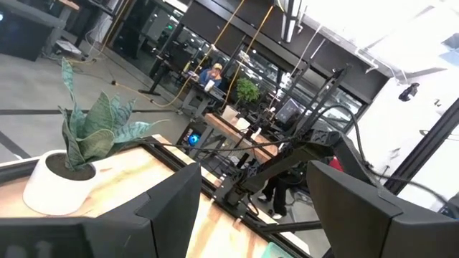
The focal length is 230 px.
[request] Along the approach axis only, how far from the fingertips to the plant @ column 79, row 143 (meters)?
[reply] Only counting the approach direction, the plant @ column 79, row 143 is forward of the fingertip plane by 0.25 meters.
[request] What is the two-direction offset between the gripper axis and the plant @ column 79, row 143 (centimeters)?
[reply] The sideways and vertical offset from the gripper's axis to the plant @ column 79, row 143 is 26 centimeters to the left and 9 centimeters down.
